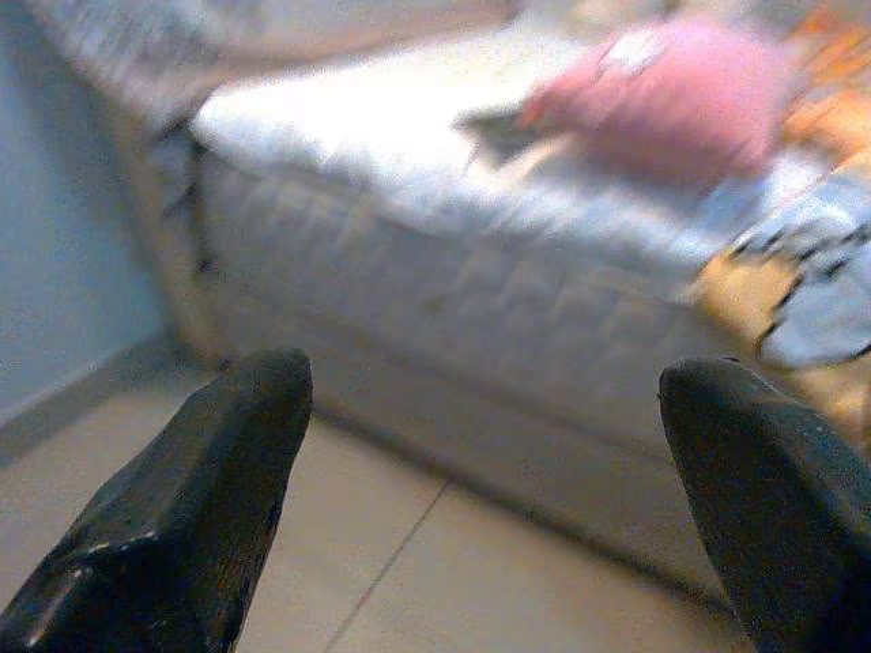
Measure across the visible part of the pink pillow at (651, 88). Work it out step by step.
Actual size ≈ 22.2 cm
Opposite edges: (576, 64), (777, 128)
Apparent size = √((777 − 576)² + (128 − 64)²) = 211 px
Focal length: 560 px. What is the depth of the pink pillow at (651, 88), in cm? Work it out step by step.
Distance from the camera = focal length × actual size ÷ apparent size = 560 × 22.2 ÷ 211 = 58.9 cm
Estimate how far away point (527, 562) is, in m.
0.828
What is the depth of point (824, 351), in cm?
49.3
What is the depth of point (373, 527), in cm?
86.7
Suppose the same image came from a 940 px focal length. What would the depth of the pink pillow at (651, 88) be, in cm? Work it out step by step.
Distance from the camera = focal length × actual size ÷ apparent size = 940 × 22.2 ÷ 211 = 98.9 cm
